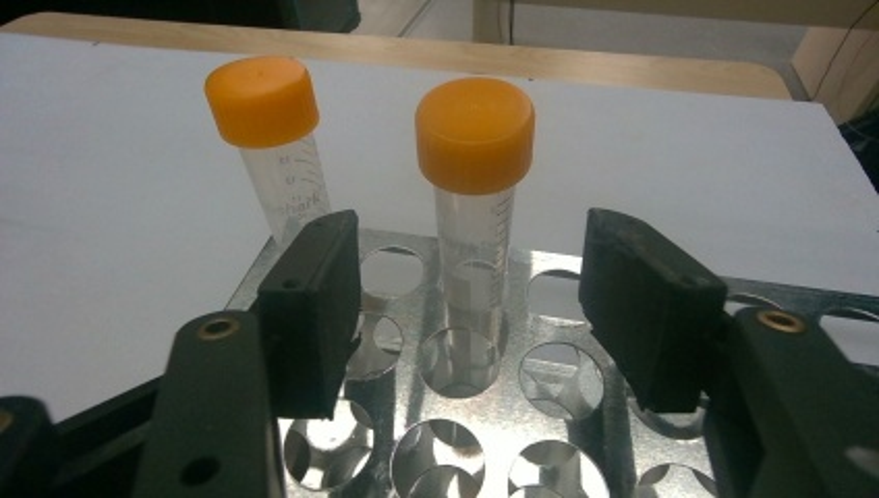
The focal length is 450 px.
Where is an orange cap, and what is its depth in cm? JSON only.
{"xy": [258, 88], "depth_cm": 8.7}
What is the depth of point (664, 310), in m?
0.072
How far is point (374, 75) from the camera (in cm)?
35.6
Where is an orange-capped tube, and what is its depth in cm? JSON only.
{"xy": [473, 115], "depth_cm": 7.6}
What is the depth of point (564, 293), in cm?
20.7
